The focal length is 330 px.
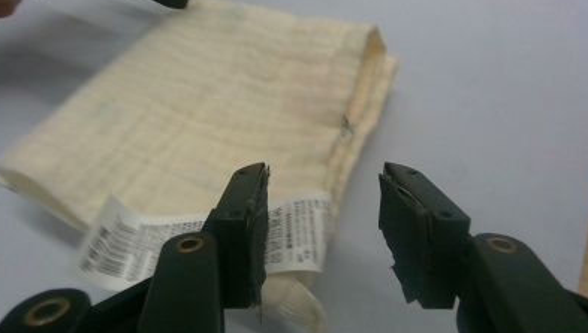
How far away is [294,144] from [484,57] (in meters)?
0.134

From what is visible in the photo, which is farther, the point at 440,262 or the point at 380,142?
the point at 380,142

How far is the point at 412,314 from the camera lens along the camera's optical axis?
0.122m

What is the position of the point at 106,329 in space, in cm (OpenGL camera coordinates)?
(-3.2, -2.8, -5.6)

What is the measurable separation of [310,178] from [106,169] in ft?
0.310

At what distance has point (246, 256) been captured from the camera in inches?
2.81

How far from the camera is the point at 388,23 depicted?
215mm

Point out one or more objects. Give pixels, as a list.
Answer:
- white printed label [132,245]

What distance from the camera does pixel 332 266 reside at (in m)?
0.135

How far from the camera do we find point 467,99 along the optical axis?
0.576ft

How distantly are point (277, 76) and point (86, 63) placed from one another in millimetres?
137

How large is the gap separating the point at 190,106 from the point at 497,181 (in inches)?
6.14

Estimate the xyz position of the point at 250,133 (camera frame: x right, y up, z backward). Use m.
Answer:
(-0.021, 0.016, -0.160)

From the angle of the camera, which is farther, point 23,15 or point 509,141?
point 23,15

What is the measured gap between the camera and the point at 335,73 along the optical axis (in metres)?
0.154

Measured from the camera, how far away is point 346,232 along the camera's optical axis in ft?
0.465

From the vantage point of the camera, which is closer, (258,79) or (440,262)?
(440,262)

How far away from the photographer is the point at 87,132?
164mm
